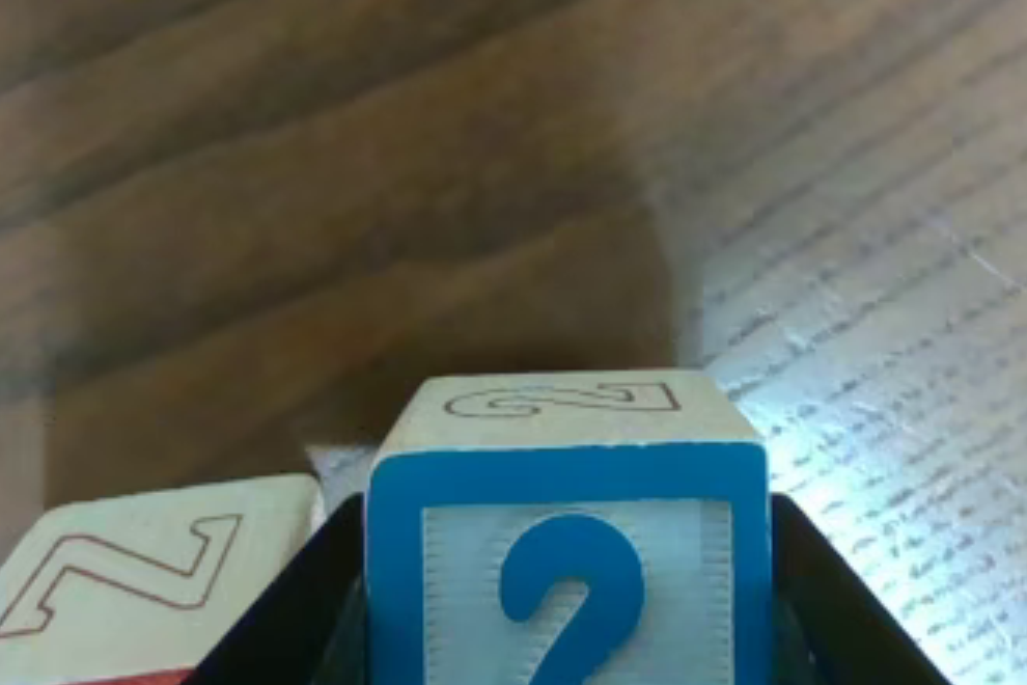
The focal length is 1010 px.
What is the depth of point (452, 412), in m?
0.091
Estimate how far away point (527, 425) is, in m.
0.085
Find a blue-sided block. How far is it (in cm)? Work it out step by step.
Location: (571, 558)
Edge pixels: (368, 560), (770, 560)
Apparent span = 770 - 368 = 402 px
Physical span: about 3.1 cm
Depth = focal length * physical span / apparent span = 1010 * 3.1 / 402 = 7.8 cm
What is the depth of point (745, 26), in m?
0.101
